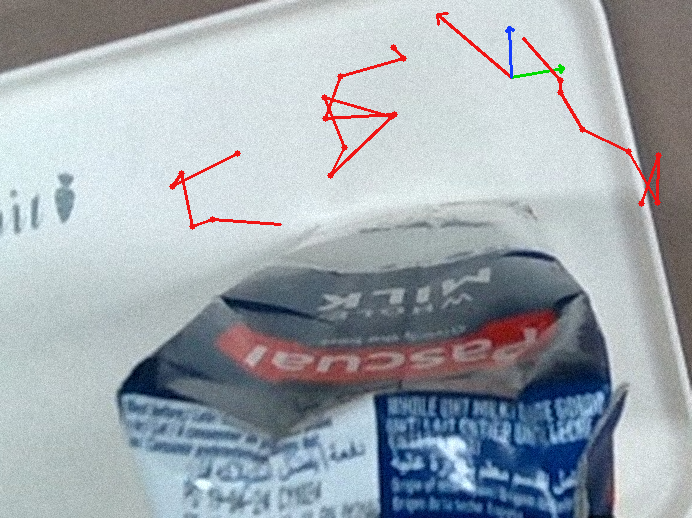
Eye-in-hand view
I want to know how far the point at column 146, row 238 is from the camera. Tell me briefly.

Close to 0.32 metres.

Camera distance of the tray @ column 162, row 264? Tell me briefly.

It's roughly 0.32 metres from the lens.

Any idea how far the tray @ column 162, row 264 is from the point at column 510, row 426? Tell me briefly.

Roughly 0.22 metres in a straight line.

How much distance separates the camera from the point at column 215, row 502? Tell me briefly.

Roughly 0.12 metres from the viewpoint.

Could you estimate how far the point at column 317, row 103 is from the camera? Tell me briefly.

Estimated at 0.31 metres.

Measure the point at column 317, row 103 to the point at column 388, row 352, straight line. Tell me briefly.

Looks like 0.18 metres.

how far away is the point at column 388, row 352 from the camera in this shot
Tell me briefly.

0.14 metres or so.

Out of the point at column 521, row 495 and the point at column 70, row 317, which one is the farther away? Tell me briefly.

The point at column 70, row 317, I'd say.

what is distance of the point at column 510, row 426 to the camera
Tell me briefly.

The depth is 0.12 metres.

